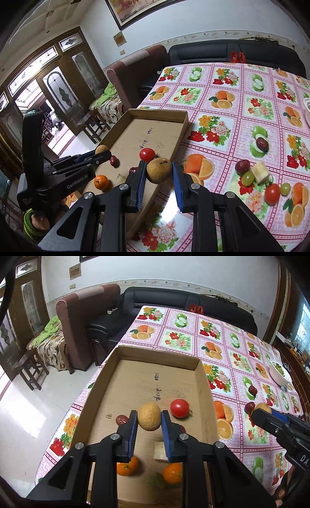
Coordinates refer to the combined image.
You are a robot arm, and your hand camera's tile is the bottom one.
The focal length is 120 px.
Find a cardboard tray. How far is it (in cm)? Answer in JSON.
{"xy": [157, 357], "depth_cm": 27.7}
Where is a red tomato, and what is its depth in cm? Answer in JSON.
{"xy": [179, 408], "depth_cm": 18.5}
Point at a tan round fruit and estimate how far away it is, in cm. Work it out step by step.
Pixel: (149, 419)
Edges: (137, 417), (161, 416)
Size in the image = √((161 − 137)² + (417 − 416)²) = 24 px
Real size ≈ 2.3 cm
Distance from the camera = focal length × real size / size in the image = 120 × 2.3 / 24 = 11.5 cm
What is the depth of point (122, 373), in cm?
26.3
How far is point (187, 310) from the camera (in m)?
1.127
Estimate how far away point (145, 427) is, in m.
0.110
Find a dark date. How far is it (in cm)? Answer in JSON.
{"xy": [122, 420], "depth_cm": 17.4}
